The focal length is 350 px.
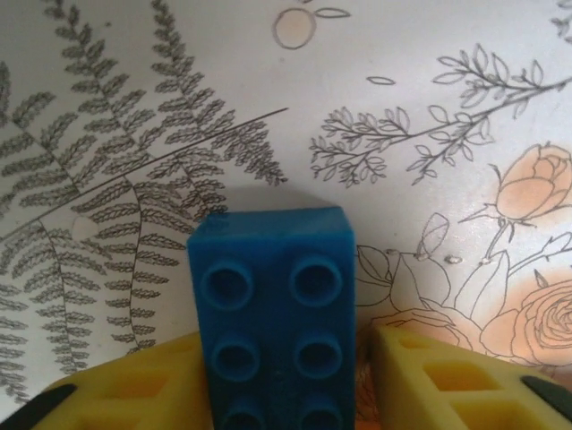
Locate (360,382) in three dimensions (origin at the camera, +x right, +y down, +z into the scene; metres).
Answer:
(0.021, 0.047, 0.096)

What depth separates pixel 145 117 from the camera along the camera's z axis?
78 millimetres

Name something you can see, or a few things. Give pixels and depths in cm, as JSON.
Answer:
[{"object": "blue brick", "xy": [273, 296], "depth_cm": 7.0}]

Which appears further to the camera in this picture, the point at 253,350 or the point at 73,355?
the point at 73,355

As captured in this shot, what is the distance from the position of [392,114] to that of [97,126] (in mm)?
67

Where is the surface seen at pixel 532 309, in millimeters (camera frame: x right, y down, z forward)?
(64, 24, 89)

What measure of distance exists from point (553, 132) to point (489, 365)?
0.053 metres

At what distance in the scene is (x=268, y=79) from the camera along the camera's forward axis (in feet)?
0.247

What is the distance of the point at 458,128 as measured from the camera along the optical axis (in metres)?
0.077

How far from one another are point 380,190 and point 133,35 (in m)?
0.064

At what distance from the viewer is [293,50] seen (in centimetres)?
7.4

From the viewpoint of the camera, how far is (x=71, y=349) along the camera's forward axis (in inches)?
3.75

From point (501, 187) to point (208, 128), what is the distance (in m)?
0.069

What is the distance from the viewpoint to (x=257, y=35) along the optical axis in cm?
7.3

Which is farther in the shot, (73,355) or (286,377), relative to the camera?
(73,355)

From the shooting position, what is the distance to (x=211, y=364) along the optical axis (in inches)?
2.82

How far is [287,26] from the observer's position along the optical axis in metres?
0.072
